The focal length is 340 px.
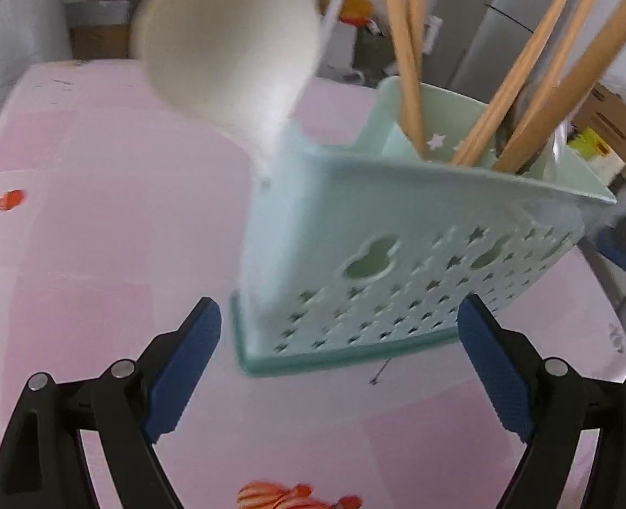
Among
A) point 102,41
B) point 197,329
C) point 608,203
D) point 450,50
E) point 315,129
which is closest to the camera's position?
point 197,329

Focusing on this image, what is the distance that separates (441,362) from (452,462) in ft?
0.245

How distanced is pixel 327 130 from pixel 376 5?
1985 mm

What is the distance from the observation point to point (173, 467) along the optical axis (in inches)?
5.25

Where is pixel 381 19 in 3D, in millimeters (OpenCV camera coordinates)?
(392, -1400, 1622)

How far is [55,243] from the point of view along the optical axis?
17.9 centimetres

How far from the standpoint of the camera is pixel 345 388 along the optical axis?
0.189 meters

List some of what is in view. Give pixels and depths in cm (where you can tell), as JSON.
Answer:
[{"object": "mint-green plastic utensil caddy", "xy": [393, 248]}, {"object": "counter", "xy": [83, 248], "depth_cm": 18.7}, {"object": "big white ladle", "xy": [230, 35]}]

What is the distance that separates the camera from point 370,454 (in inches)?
6.52

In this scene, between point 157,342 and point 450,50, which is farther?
point 450,50

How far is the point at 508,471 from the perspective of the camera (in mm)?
167

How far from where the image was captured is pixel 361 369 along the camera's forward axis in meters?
0.200

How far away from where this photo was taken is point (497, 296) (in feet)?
0.597

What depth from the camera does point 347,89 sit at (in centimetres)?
45.6

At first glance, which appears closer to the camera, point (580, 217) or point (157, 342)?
point (157, 342)

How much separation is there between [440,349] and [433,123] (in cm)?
15.7

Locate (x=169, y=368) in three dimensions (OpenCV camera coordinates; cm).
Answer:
(-3.8, 3.1, 7.9)

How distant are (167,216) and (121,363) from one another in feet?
0.558
